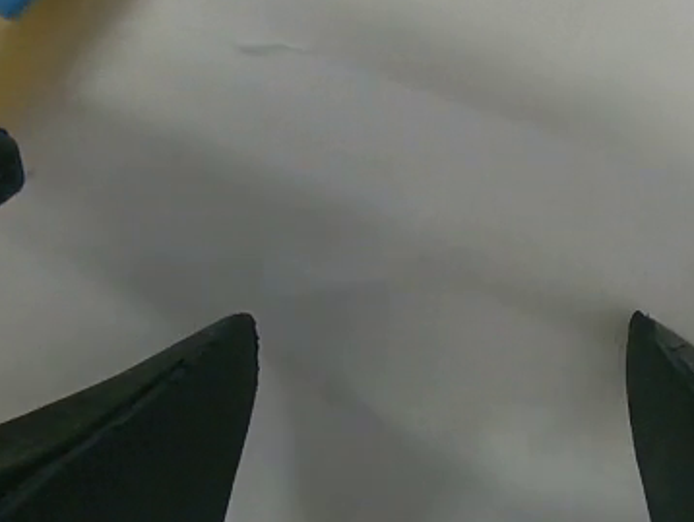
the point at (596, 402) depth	13.6 centimetres
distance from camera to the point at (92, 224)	17.6 centimetres
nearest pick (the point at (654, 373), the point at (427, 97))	The point at (654, 373)
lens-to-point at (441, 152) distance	14.7 centimetres
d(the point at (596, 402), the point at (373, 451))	4.6 centimetres
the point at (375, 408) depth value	15.5 centimetres
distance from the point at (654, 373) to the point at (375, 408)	5.8 centimetres
